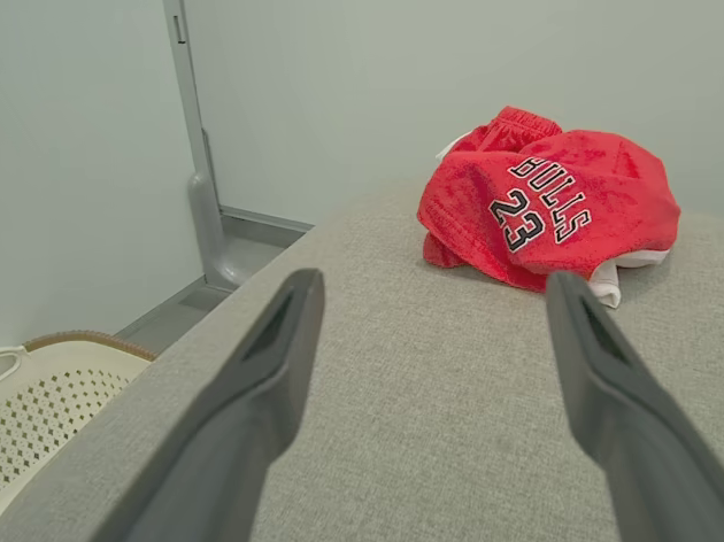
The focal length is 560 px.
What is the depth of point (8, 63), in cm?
56.7
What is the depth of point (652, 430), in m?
0.073
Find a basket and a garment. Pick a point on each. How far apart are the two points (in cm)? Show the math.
Basket: at (2, 427), depth ≈ 63.4 cm
Garment: at (551, 202), depth ≈ 36.7 cm
Offset across the image ≈ 61.2 cm
Depth offset = 63.4 - 36.7 = 26.7 cm
Total distance = √(offset across the image² + depth offset²) = √(61.2² + 26.7²) = 66.8 cm
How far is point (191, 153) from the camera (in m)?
0.824
